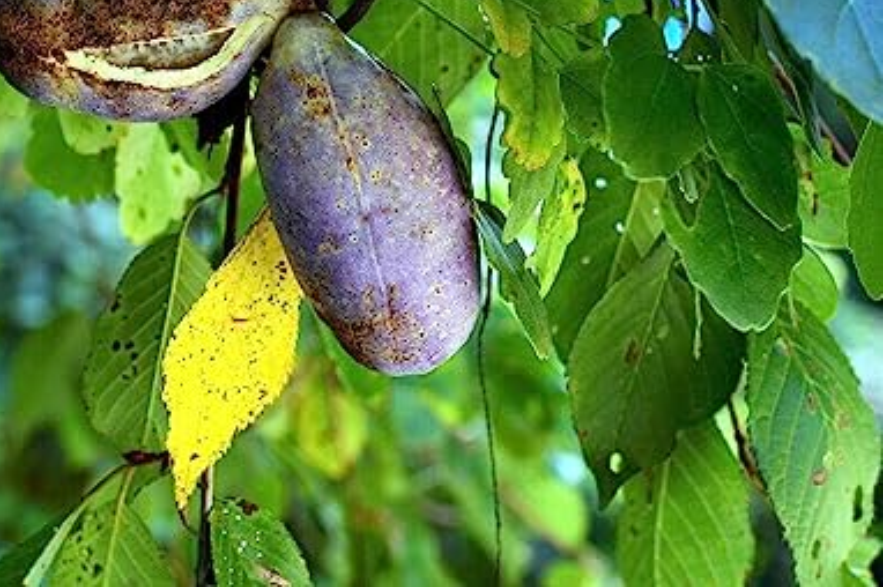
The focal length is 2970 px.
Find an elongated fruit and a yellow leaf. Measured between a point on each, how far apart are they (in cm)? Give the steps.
Elongated fruit: pixel (364, 199), depth ≈ 75.1 cm
Yellow leaf: pixel (229, 354), depth ≈ 80.7 cm
Difference across the image ≈ 5.8 cm
Depth difference = 80.7 - 75.1 = 5.6 cm
Total distance = sqrt(difference across the image^2 + depth difference^2) = sqrt(5.8^2 + 5.6^2) = 8.1 cm
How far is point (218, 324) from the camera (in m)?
0.80
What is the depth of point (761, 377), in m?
0.90
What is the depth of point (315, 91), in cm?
75.8
